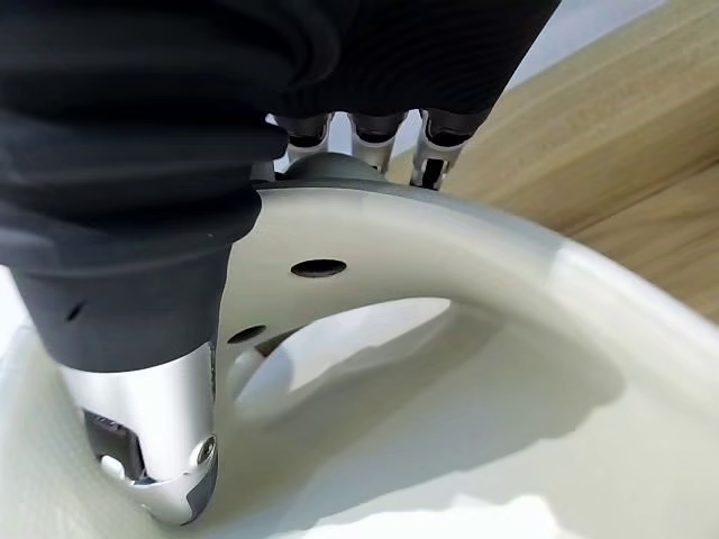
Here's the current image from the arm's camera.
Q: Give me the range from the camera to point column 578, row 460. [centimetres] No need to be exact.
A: Depth: 10 cm.
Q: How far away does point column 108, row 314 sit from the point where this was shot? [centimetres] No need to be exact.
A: Approximately 6 cm.
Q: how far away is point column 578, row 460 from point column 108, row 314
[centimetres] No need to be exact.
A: I get 12 cm.
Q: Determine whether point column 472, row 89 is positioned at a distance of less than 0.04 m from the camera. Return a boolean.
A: false
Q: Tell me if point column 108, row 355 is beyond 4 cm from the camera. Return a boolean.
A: true
